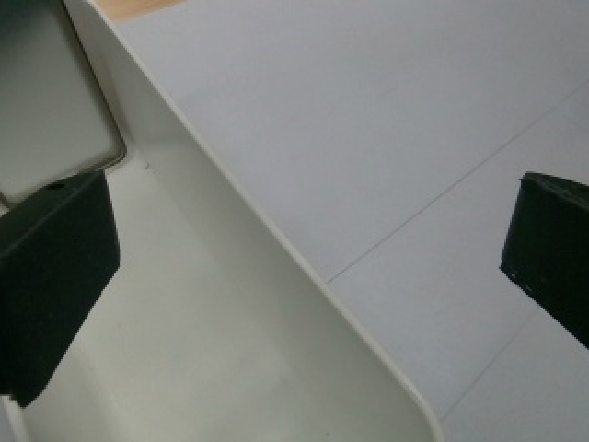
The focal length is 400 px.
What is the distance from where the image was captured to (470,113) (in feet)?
1.113

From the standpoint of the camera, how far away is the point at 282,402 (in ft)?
0.645

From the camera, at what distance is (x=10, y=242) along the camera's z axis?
5.9cm

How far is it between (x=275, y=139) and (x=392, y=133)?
94 millimetres

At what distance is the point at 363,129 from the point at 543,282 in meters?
0.248

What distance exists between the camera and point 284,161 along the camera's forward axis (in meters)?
0.285

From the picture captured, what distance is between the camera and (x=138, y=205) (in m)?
0.247

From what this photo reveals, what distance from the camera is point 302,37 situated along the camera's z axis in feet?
1.212

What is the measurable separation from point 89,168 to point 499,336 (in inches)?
10.79

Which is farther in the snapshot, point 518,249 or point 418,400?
point 418,400

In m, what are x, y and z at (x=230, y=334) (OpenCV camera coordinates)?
(-0.034, 0.060, 0.212)

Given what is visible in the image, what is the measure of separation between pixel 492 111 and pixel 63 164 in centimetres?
33.4

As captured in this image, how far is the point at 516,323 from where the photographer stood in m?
0.240

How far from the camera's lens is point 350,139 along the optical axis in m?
0.305

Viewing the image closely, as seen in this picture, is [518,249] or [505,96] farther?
[505,96]

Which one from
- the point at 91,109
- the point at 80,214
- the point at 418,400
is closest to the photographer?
the point at 80,214

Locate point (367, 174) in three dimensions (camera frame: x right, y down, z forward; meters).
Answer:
(0.052, -0.034, 0.288)

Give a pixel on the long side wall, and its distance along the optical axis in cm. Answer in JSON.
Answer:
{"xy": [264, 267], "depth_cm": 17.0}
